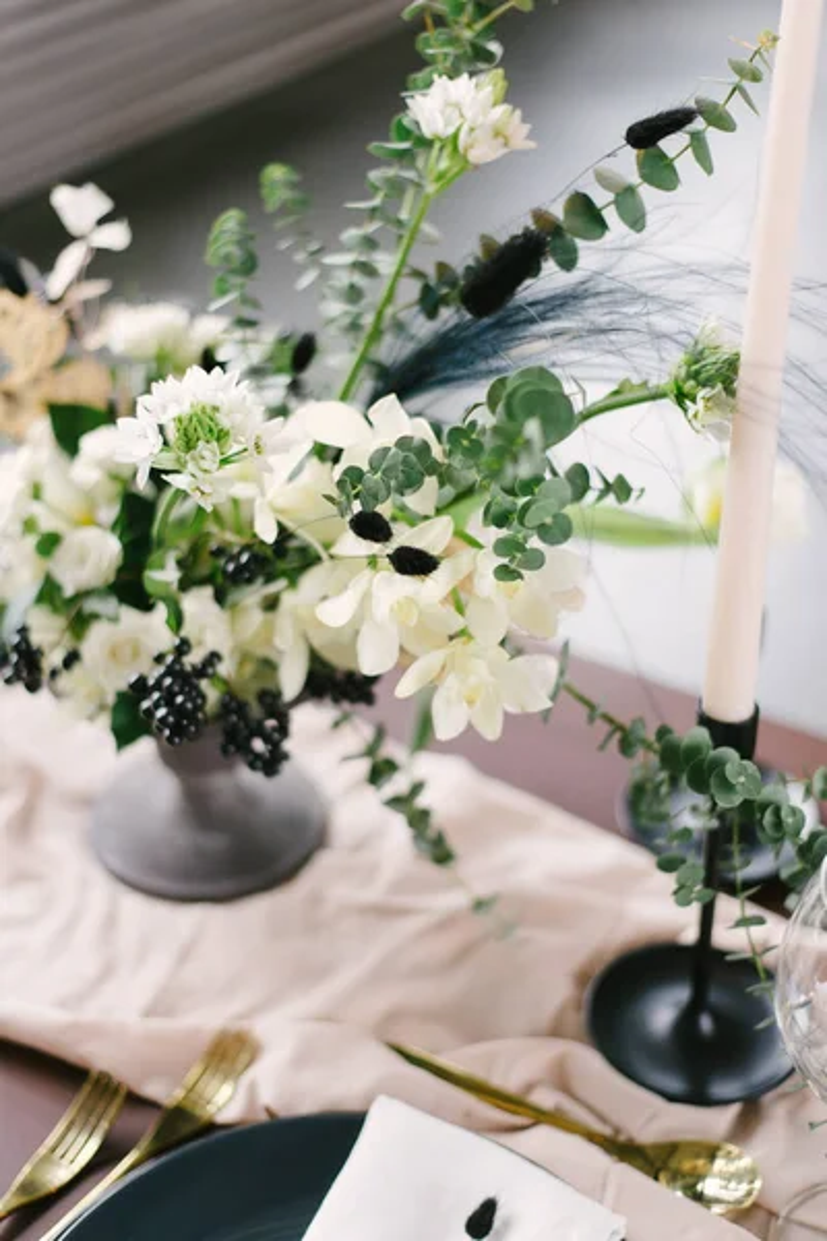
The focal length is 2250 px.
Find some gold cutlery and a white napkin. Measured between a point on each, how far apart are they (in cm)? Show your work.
Gold cutlery: pixel (654, 1159), depth: about 88.5 cm
White napkin: pixel (449, 1190), depth: about 81.6 cm
Gap across the image: about 8.2 cm
Depth gap = 88.5 - 81.6 = 6.9 cm
Straight-line distance = sqrt(gap across the image^2 + depth gap^2) = sqrt(8.2^2 + 6.9^2) = 10.7 cm
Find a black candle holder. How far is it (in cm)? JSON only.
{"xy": [691, 997], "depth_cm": 94.5}
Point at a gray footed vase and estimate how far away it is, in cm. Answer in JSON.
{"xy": [203, 822], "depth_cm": 104.4}
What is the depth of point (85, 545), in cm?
94.7
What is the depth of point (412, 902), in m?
1.025
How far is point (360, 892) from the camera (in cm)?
103.0
